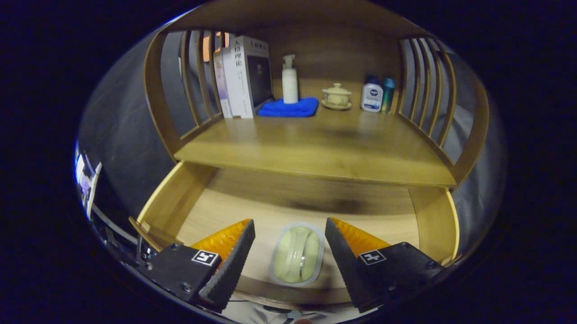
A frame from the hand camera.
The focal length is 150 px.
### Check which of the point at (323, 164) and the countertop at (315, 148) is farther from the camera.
countertop at (315, 148)

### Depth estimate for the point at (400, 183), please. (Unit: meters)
0.149

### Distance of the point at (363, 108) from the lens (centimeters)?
38.3

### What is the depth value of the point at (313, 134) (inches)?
10.0

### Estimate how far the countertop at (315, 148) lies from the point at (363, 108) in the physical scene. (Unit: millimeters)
306

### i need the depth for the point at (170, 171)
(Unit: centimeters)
21.1

